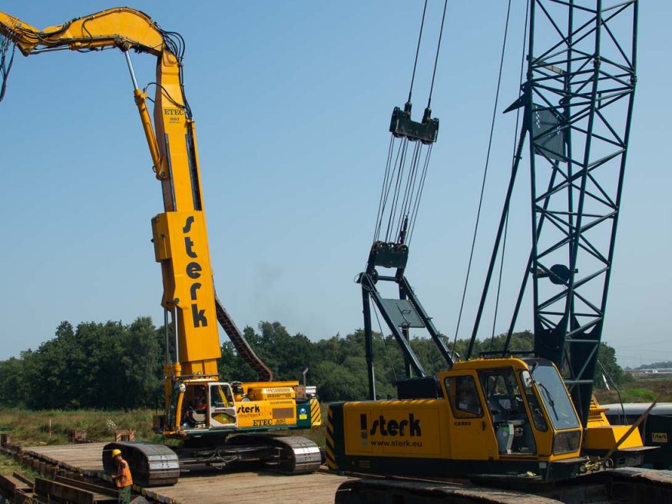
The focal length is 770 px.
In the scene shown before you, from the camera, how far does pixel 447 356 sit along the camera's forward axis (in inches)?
661

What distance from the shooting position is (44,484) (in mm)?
12745

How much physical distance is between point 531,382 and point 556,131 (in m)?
9.17

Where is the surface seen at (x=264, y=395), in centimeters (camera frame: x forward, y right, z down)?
(1611, -152, 304)

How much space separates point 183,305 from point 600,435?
338 inches

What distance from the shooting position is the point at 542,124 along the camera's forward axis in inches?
656

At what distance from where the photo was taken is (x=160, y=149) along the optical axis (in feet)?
52.8

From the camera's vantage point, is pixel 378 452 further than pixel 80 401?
No

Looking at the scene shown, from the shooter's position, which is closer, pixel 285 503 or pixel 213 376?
pixel 285 503

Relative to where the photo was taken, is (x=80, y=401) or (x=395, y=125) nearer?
(x=395, y=125)

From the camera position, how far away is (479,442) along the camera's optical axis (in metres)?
8.95

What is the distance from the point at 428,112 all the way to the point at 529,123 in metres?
3.40

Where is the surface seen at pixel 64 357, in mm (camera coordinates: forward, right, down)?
(65815, -23935, 9292)

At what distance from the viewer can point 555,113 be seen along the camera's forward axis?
16696 millimetres

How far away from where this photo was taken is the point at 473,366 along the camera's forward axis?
29.7ft

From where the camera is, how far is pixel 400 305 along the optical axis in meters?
19.3

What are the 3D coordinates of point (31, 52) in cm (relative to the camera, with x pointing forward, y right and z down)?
(1487, -599, -393)

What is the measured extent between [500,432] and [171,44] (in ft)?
38.4

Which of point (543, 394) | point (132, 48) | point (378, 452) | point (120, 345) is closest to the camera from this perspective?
point (543, 394)

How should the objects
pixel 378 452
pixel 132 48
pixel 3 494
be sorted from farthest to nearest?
pixel 132 48, pixel 3 494, pixel 378 452

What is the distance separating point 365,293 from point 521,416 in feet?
34.2

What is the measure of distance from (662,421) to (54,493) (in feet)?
37.2

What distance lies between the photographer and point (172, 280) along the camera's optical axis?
1561 centimetres
